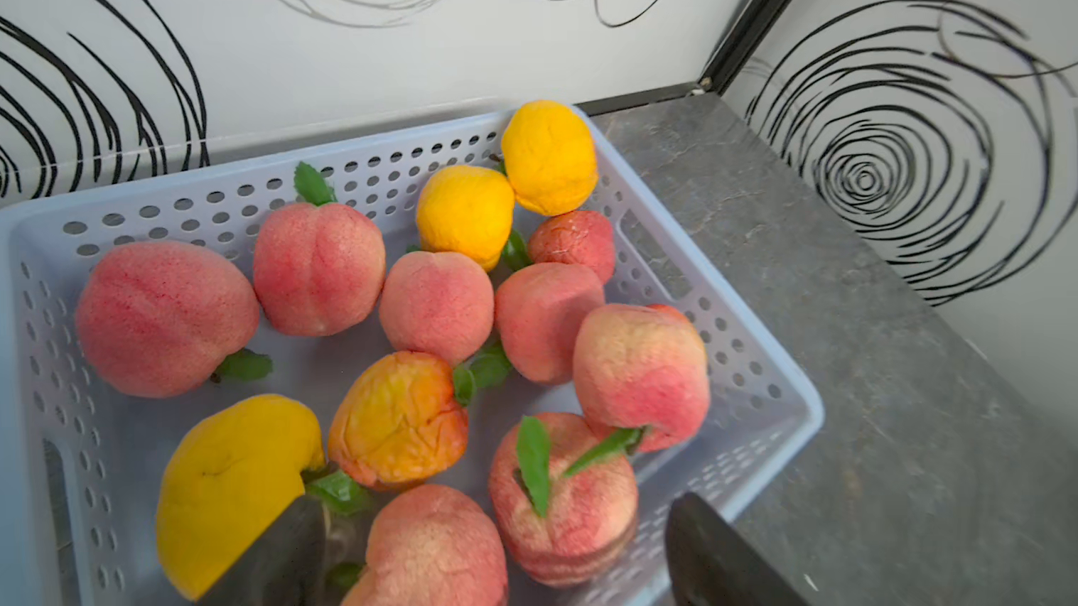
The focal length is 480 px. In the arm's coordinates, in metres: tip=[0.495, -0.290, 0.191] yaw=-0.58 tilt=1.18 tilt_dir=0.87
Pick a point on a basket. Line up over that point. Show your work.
Basket: pixel (318, 267)
Where the gripper would land: (408, 587)
Offset right in the picture ≈ -0.062 m
Offset up in the picture ≈ 0.127 m
Picture right, in the arm's axes = (cos(yaw), sin(yaw)) = (cos(-0.58), sin(-0.58)) = (0.836, -0.548)
Picture up, in the arm's axes = (-sin(yaw), cos(yaw)) = (0.548, 0.836)
Move = offset right × picture right + offset up × picture up = -0.062 × (0.836, -0.548) + 0.127 × (0.548, 0.836) = (0.018, 0.140) m
Target = tip + move = (0.495, -0.290) + (0.018, 0.140) = (0.513, -0.150) m
Length of the move = √(0.018² + 0.140²) = 0.141 m
Lined up to begin with (within 0.02 m)? 0.141 ≥ 0.02, so no
